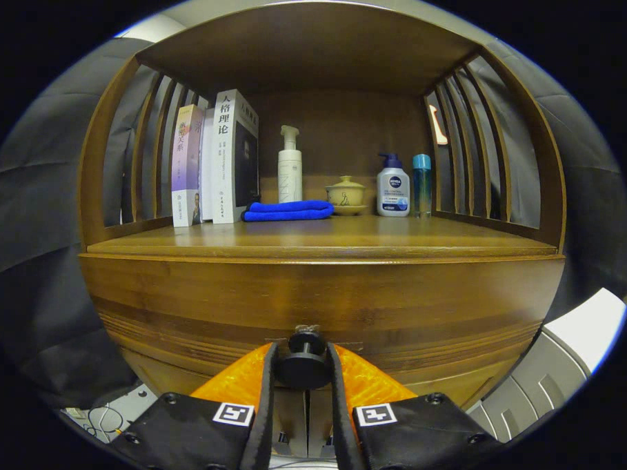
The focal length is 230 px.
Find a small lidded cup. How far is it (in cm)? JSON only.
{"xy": [347, 195], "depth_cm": 38.7}
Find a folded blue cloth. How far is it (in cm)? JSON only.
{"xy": [288, 210], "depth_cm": 33.4}
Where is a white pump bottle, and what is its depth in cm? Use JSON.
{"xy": [290, 169], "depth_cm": 37.0}
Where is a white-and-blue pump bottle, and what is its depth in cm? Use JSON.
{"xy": [394, 187], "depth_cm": 37.8}
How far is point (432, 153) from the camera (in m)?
0.41
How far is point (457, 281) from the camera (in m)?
0.14
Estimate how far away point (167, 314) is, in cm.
16.5
